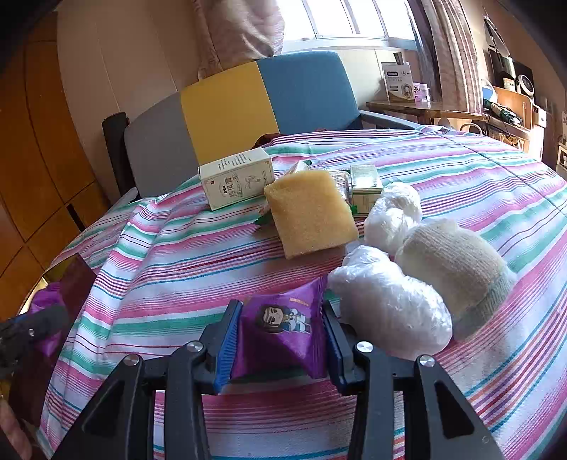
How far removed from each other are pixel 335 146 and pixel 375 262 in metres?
0.36

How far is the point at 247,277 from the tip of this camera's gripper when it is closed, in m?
0.05

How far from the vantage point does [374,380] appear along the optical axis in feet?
0.19

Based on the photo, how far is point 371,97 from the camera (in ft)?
3.22

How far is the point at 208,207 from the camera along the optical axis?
0.29 m

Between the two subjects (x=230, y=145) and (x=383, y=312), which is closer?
(x=383, y=312)

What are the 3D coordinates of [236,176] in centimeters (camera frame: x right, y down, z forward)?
(-5.4, -9.1, 26.7)

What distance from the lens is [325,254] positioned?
0.566 feet

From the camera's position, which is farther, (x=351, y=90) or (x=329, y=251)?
(x=351, y=90)

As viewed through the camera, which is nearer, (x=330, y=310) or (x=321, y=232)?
(x=330, y=310)

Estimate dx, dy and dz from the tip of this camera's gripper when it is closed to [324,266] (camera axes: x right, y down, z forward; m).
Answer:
(0.034, -0.021, 0.034)

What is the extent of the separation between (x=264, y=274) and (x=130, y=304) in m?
0.14

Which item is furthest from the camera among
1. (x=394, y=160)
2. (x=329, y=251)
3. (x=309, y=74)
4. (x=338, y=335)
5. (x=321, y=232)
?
(x=309, y=74)

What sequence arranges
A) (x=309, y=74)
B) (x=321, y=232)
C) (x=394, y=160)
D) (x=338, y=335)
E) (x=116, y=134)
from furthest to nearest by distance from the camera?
1. (x=116, y=134)
2. (x=309, y=74)
3. (x=394, y=160)
4. (x=321, y=232)
5. (x=338, y=335)

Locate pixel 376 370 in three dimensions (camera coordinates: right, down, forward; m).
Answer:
(0.034, 0.043, 0.061)

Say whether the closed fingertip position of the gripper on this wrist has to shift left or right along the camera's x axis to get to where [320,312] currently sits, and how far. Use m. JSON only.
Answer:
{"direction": "right", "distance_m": 0.020}

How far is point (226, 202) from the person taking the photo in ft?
0.94

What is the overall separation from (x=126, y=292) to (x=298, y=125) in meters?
0.86

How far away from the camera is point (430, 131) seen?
0.43 m

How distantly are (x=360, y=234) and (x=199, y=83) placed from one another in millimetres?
1011

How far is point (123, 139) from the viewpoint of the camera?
86.8cm

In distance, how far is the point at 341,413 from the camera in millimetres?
78

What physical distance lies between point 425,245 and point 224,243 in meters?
0.18

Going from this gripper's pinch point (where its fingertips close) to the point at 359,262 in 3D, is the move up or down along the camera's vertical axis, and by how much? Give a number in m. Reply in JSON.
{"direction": "up", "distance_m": 0.029}

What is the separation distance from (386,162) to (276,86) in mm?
728

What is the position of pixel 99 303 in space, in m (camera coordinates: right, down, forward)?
(-0.209, 0.067, 0.183)

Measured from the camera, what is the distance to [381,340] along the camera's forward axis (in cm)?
8.4
